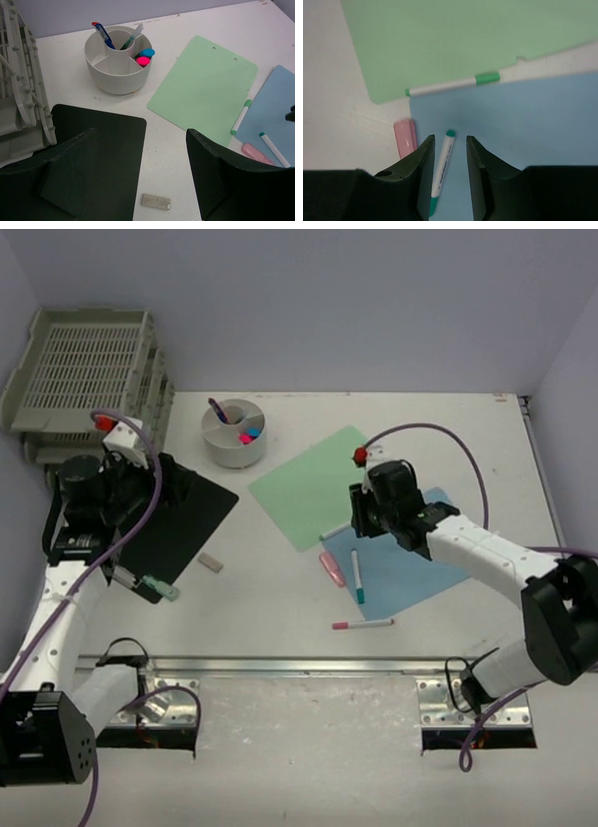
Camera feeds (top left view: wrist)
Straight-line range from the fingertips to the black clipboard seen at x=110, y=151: 24.9 cm.
